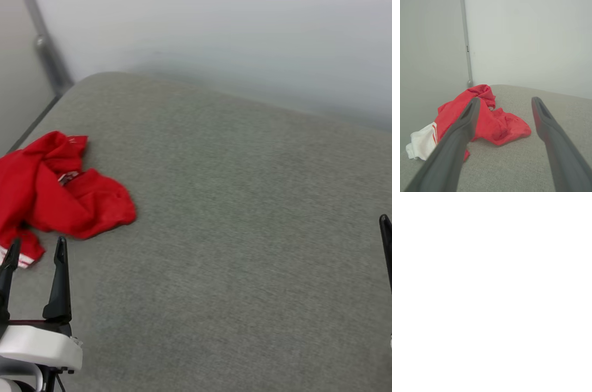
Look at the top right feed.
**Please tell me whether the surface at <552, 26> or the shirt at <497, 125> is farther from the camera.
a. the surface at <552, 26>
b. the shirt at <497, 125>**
a

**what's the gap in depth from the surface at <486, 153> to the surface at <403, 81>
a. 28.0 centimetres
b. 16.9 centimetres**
a

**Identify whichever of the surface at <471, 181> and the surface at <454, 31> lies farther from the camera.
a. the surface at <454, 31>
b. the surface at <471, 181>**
a

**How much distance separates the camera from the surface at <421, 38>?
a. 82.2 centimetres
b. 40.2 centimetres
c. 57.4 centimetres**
c

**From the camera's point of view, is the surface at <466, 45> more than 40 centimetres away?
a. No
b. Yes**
b

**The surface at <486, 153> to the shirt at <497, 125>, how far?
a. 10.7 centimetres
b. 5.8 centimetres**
b

